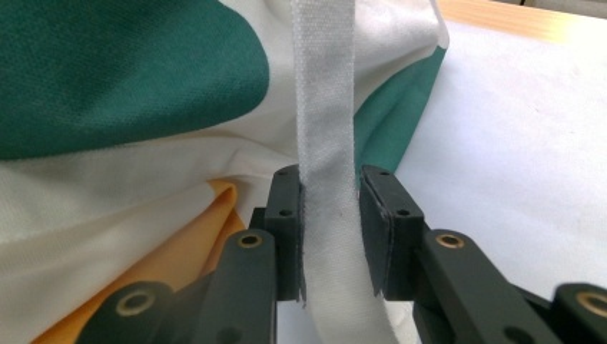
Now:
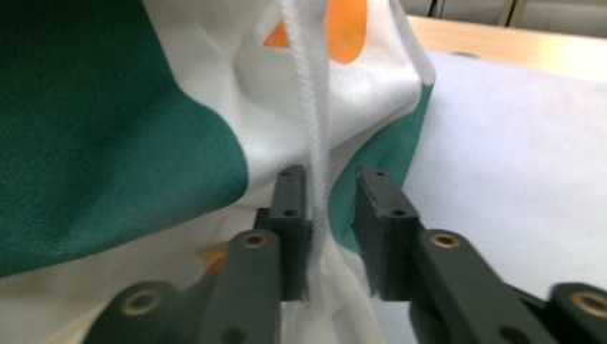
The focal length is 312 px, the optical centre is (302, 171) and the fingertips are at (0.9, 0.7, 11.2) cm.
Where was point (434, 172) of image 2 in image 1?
[442, 131]
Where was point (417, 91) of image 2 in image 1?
[435, 34]
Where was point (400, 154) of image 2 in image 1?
[411, 109]
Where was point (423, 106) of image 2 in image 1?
[436, 64]
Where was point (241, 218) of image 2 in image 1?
[256, 152]
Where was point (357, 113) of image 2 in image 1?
[377, 40]
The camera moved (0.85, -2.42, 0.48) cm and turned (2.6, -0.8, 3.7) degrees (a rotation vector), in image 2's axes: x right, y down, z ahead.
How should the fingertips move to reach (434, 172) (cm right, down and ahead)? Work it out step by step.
Match in image 1: (442, 131)
Lens distortion: small
Corrected for the turn = (442, 131) rotated by (-2.6, 0.8, -3.7) degrees = (444, 136)
Parallax in y = 136 - 172 = -36 px
Pixels from centre = 136 - 171 = -35 px
Depth = (focal length * move down - pixels from centre * move ahead) / parallax = (312 * (-2.42) - (-35) * 0.48) / (-36) = (-755.04 - (-16.8)) / (-36) = -738.24 / (-36) = 20.5 cm
Right of the camera = (x - centre x) * depth / focal length = (434 - 302) * 20.5 / 312 = 8.7 cm
Down from the camera = (y - centre y) * depth / focal length = (172 - 171) * 20.5 / 312 = 0.1 cm
Offset = (right, down, depth) - fingertips = (8.7, 0.1, 20.5) - (0.9, 0.7, 11.2) = (7.8, -0.6, 9.3) cm
Between the fingers? no
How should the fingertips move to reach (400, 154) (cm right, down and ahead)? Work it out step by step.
Match in image 1: (411, 109)
Lens distortion: small
Corrected for the turn = (411, 109) rotated by (-2.6, 0.8, -3.7) degrees = (411, 116)
Parallax in y = 116 - 154 = -38 px
Pixels from centre = 116 - 171 = -55 px
Depth = (focal length * move down - pixels from centre * move ahead) / parallax = (312 * (-2.42) - (-55) * 0.48) / (-38) = (-755.04 - (-26.4)) / (-38) = -728.64 / (-38) = 19.2 cm
Right of the camera = (x - centre x) * depth / focal length = (400 - 302) * 19.2 / 312 = 6.0 cm
Down from the camera = (y - centre y) * depth / focal length = (154 - 171) * 19.2 / 312 = -1.0 cm
Offset = (right, down, depth) - fingertips = (6.0, -1.0, 19.2) - (0.9, 0.7, 11.2) = (5.1, -1.7, 8.0) cm
Between the fingers? no
